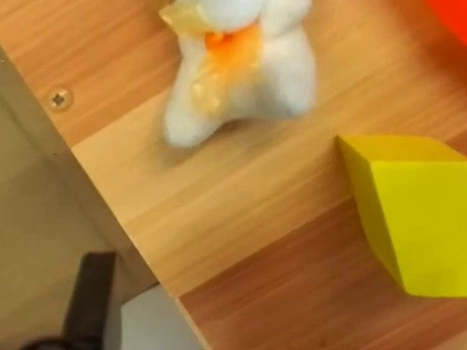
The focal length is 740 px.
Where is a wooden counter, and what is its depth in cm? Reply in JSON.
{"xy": [259, 255], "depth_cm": 23.8}
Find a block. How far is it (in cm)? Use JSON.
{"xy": [447, 228], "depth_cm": 16.0}
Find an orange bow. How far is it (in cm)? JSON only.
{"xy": [231, 54], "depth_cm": 19.3}
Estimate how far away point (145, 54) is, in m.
0.23
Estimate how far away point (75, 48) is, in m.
0.23
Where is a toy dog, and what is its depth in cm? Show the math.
Pixel: (234, 11)
Edges: (164, 20), (308, 12)
Size in the image = sqrt((308 - 164)^2 + (20 - 12)^2) = 144 px
Physical size: about 3.7 cm
Distance from the camera = focal length * physical size / size in the image = 740 * 3.7 / 144 = 19.0 cm
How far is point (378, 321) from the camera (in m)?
0.24
